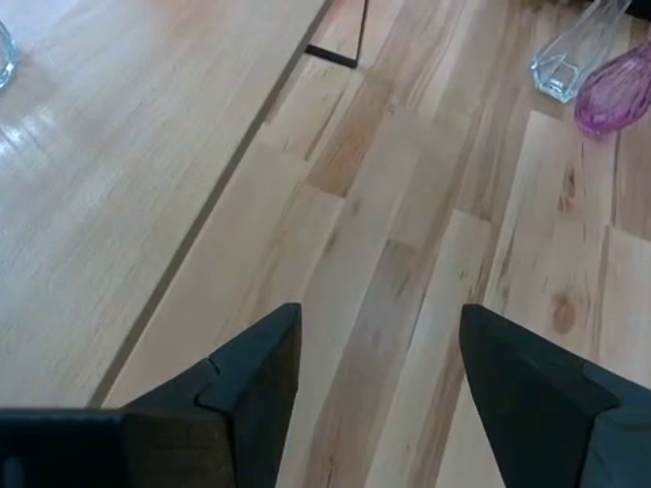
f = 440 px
end effector lateral offset to the ribbed pink vase at pixel (617, 94):
Right 0.235m
axial distance tip to the ribbed pink vase at pixel (617, 94):
0.325m
